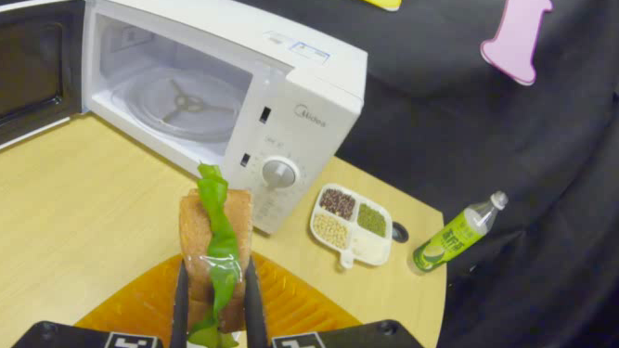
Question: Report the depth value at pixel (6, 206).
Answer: It's 0.231 m away.

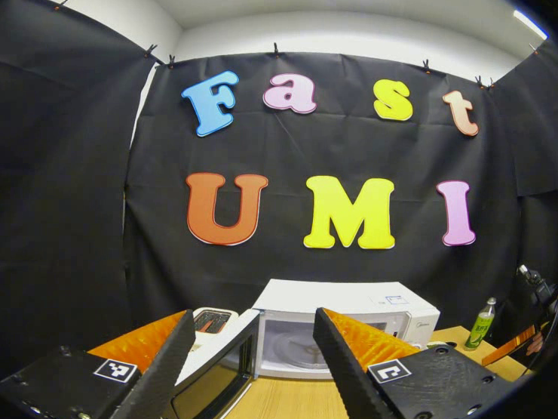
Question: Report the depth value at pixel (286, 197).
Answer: It's 0.824 m away.

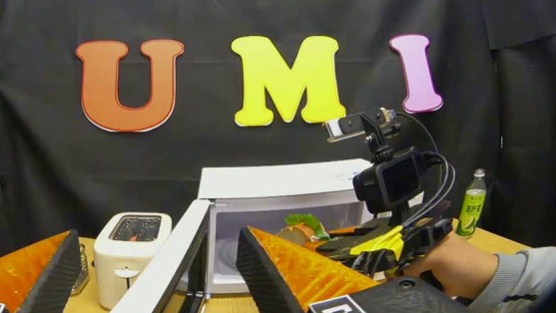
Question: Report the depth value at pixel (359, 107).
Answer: It's 0.913 m away.

